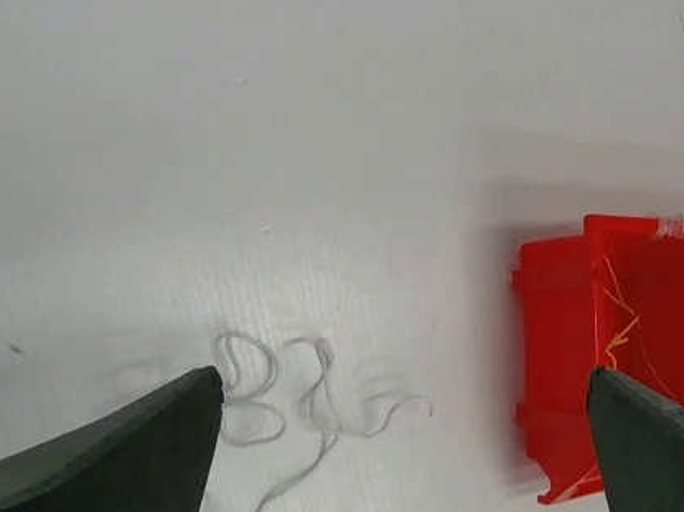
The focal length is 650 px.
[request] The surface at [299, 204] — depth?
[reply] 0.377 m
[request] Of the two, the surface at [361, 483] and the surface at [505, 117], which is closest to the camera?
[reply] the surface at [361, 483]
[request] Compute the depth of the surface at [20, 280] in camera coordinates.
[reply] 0.320 m
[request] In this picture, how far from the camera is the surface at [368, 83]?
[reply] 0.401 m
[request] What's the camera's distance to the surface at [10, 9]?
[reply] 0.333 m
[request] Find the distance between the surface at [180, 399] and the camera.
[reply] 0.125 m
